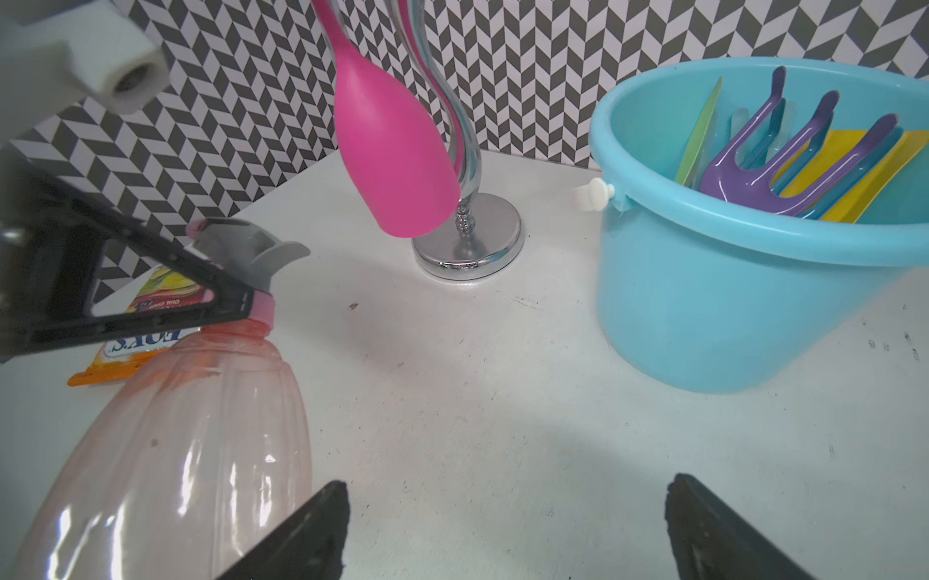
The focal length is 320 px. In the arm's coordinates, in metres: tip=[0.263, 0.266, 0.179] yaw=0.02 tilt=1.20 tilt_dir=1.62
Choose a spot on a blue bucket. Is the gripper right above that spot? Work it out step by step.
Blue bucket: at (728, 311)
Going straight down, the gripper lands at: (516, 561)
Gap right in the picture ≈ 0.123 m
Gap up in the picture ≈ 0.091 m
Picture right, in the arm's axes = (cos(yaw), sin(yaw)) = (cos(0.02), sin(0.02)) = (1.000, 0.020)
Picture up, in the arm's axes = (-sin(yaw), cos(yaw)) = (-0.020, 1.000)
Move = gap right * picture right + gap up * picture up = 0.123 * (1.000, 0.020) + 0.091 * (-0.020, 1.000) = (0.121, 0.093) m
New position = tip + move = (0.263, 0.266) + (0.121, 0.093) = (0.384, 0.359) m
Distance to move = sqrt(0.121^2 + 0.093^2) = 0.153 m
Lined up (within 0.02 m)? 0.153 >= 0.02, so no
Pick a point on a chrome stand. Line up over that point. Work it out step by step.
Chrome stand: at (467, 245)
Going straight down, the gripper lands at: (516, 561)
Gap right in the picture ≈ -0.042 m
Gap up in the picture ≈ 0.287 m
Picture right, in the arm's axes = (cos(yaw), sin(yaw)) = (cos(0.02), sin(0.02)) = (1.000, 0.020)
Picture up, in the arm's axes = (-sin(yaw), cos(yaw)) = (-0.020, 1.000)
Move = gap right * picture right + gap up * picture up = -0.042 * (1.000, 0.020) + 0.287 * (-0.020, 1.000) = (-0.048, 0.286) m
New position = tip + move = (0.263, 0.266) + (-0.048, 0.286) = (0.215, 0.552) m
Distance to move = sqrt((-0.048)^2 + 0.286^2) = 0.290 m
Lined up before the move (within 0.02 m)? 0.290 >= 0.02, so no
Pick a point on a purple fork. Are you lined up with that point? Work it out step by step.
Purple fork: at (742, 188)
Going straight down, the gripper lands at: (516, 561)
Gap right in the picture ≈ 0.184 m
Gap up in the picture ≈ 0.199 m
Picture right, in the arm's axes = (cos(yaw), sin(yaw)) = (cos(0.02), sin(0.02)) = (1.000, 0.020)
Picture up, in the arm's axes = (-sin(yaw), cos(yaw)) = (-0.020, 1.000)
Move = gap right * picture right + gap up * picture up = 0.184 * (1.000, 0.020) + 0.199 * (-0.020, 1.000) = (0.180, 0.203) m
New position = tip + move = (0.263, 0.266) + (0.180, 0.203) = (0.443, 0.469) m
Distance to move = sqrt(0.180^2 + 0.203^2) = 0.271 m
Lined up (within 0.02 m)? 0.271 >= 0.02, so no
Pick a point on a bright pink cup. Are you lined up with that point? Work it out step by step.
Bright pink cup: at (392, 151)
Going straight down, the gripper lands at: (516, 561)
Gap right in the picture ≈ -0.074 m
Gap up in the picture ≈ 0.204 m
Picture right, in the arm's axes = (cos(yaw), sin(yaw)) = (cos(0.02), sin(0.02)) = (1.000, 0.020)
Picture up, in the arm's axes = (-sin(yaw), cos(yaw)) = (-0.020, 1.000)
Move = gap right * picture right + gap up * picture up = -0.074 * (1.000, 0.020) + 0.204 * (-0.020, 1.000) = (-0.078, 0.203) m
New position = tip + move = (0.263, 0.266) + (-0.078, 0.203) = (0.185, 0.469) m
Distance to move = sqrt((-0.078)^2 + 0.203^2) = 0.217 m
Lined up (within 0.02 m)? 0.217 >= 0.02, so no
